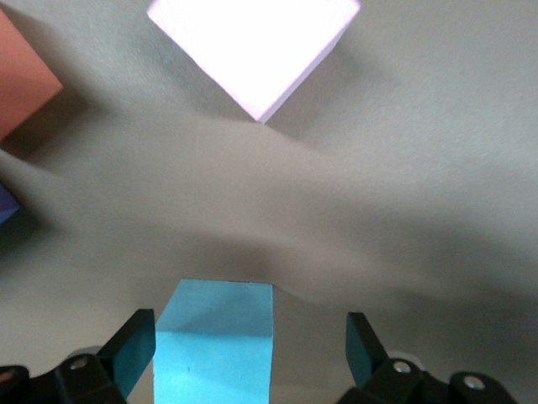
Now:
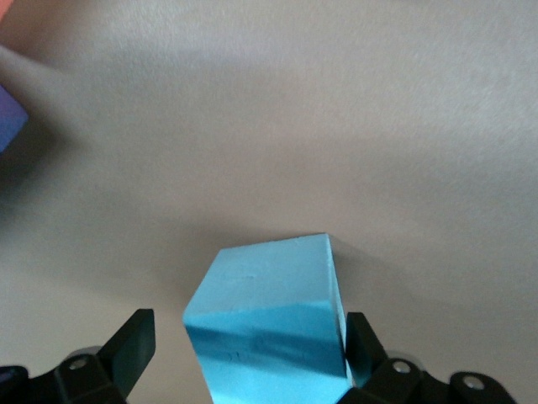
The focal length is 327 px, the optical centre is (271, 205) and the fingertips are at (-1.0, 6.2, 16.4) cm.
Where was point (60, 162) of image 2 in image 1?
[43, 245]
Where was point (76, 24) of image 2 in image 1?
[73, 141]
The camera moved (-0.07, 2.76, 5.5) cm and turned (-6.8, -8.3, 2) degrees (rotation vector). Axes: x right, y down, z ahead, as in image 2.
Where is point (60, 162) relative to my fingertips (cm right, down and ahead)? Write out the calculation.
In image 1: (43, 245)
Lens distortion: small
Without the rotation = (43, 245) rotated by (6.8, 8.3, -2) degrees = (110, 211)
Parallax in x = 110 − 60 = 50 px
Pixels from centre = 110 − 271 = -161 px
Depth = (focal length × move right − pixels from centre × move ahead) / parallax = (327 × (-0.07) − (-161) × 5.5) / 50 = (-22.89 − (-885.5)) / 50 = 862.61 / 50 = 17.3 cm
Right of the camera = (x − centre x) × depth / focal length = (60 − 271) × 17.3 / 327 = -11.2 cm
Down from the camera = (y − centre y) × depth / focal length = (162 − 205) × 17.3 / 327 = -2.3 cm
Offset = (right, down, depth) − fingertips = (-11.2, -2.3, 17.3) − (-1.0, 6.2, 16.4) = (-10.2, -8.5, 0.9) cm
If I closed now, would that point be between the fingertips? no
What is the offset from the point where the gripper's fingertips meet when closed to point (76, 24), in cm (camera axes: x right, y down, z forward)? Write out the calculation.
In image 1: (73, 141)
Lens distortion: small
Without the rotation = (73, 141) rotated by (6.8, 8.3, -2) degrees = (126, 112)
Parallax in y = 112 − 24 = 88 px
Pixels from centre = 112 − 205 = -93 px
Depth = (focal length × move down − pixels from centre × move ahead) / parallax = (327 × 2.76 − (-93) × 5.5) / 88 = (902.52 − (-511.5)) / 88 = 1414.02 / 88 = 16.1 cm
Right of the camera ≈ -9.8 cm
Down from the camera ≈ -9.0 cm
Offset = (right, down, depth) − fingertips = (-9.8, -9.0, 16.1) − (-1.0, 6.2, 16.4) = (-8.8, -15.2, -0.3) cm
If I closed now, would that point be between the fingertips? no
